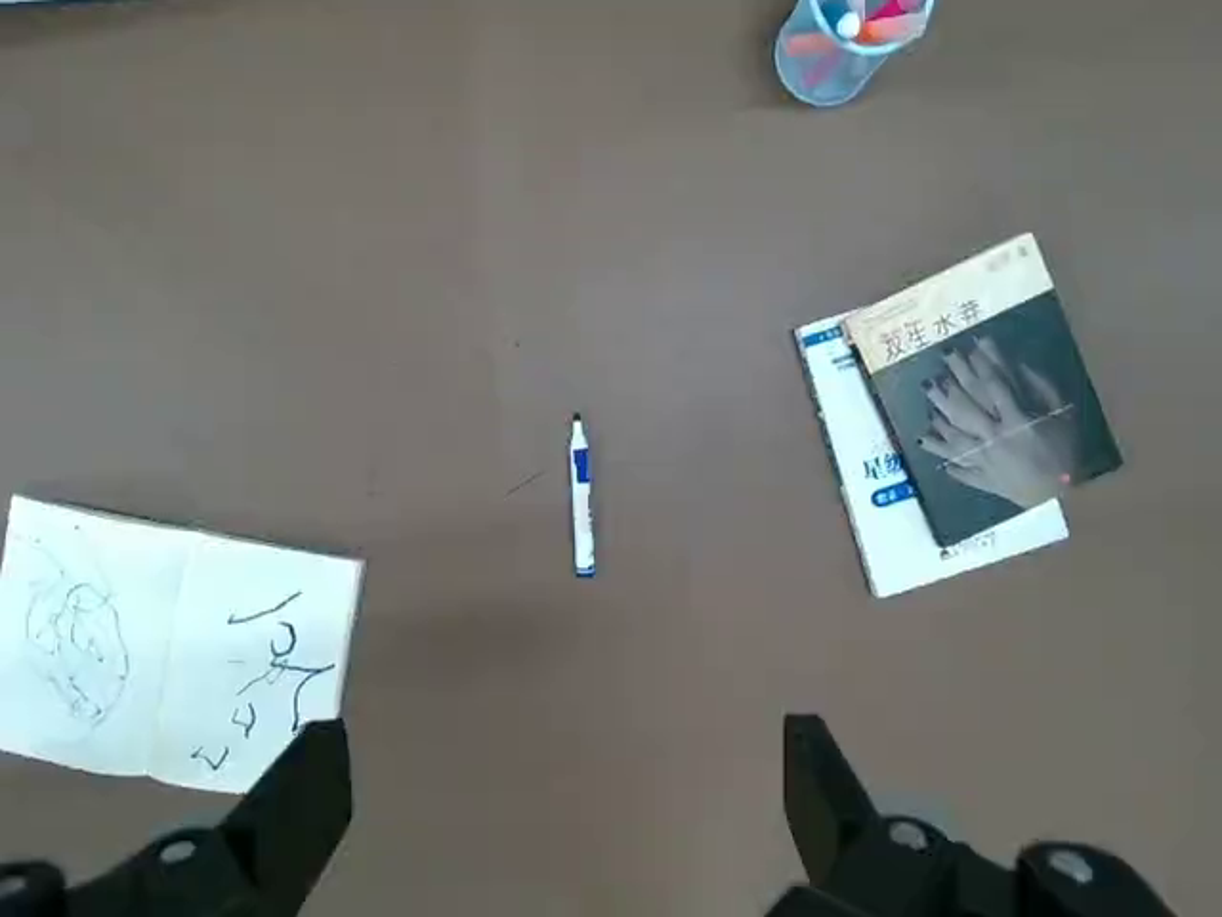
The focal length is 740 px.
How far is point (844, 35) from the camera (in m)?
0.515
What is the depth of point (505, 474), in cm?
62.0
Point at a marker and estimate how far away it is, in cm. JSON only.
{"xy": [579, 447], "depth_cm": 61.1}
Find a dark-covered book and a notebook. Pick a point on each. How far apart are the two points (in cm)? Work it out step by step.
Dark-covered book: at (982, 386), depth ≈ 60.0 cm
Notebook: at (172, 654), depth ≈ 60.9 cm
Difference in the image plane ≈ 70.2 cm
Depth difference = 60.9 - 60.0 = 0.9 cm
Distance = √(difference in the image plane² + depth difference²) = √(70.2² + 0.9²) = 70.2 cm
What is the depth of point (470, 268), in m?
0.610
